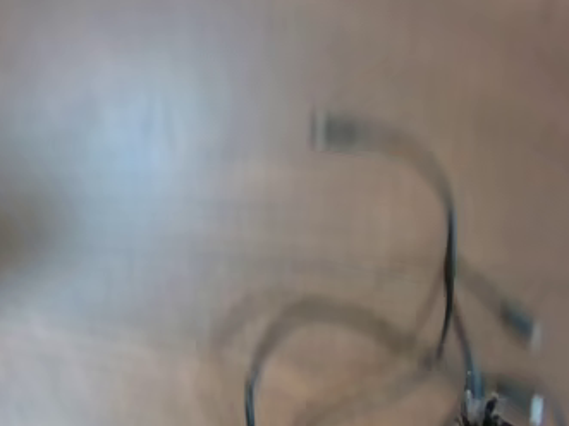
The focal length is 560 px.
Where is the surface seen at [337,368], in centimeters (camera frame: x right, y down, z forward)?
(3.5, 10.7, 39.0)

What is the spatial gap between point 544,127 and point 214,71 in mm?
271

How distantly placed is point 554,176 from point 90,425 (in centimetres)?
38.9

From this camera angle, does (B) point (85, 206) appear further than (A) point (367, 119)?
No

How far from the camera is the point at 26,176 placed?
0.905 ft

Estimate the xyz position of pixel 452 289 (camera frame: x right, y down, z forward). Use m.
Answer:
(0.122, 0.057, 0.433)

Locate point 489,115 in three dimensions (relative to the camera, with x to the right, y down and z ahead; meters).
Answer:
(0.143, -0.069, 0.429)

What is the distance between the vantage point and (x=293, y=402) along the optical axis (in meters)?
0.38

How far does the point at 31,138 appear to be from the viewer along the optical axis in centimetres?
27.5

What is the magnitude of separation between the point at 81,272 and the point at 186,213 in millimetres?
69

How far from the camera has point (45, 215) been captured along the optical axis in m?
0.28

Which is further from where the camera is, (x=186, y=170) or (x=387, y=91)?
(x=387, y=91)

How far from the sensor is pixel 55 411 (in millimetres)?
296

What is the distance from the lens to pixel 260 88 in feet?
1.11

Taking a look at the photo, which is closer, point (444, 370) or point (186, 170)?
point (186, 170)

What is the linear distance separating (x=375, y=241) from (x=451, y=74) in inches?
4.93

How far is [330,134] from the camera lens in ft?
1.20

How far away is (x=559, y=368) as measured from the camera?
50.5 cm

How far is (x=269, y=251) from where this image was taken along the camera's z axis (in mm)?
352

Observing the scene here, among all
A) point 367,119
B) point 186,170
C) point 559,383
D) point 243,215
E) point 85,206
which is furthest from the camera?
point 559,383

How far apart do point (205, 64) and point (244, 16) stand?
0.122 feet

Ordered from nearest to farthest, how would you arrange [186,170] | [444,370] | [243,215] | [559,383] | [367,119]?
[186,170], [243,215], [367,119], [444,370], [559,383]

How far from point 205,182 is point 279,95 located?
7.0 cm
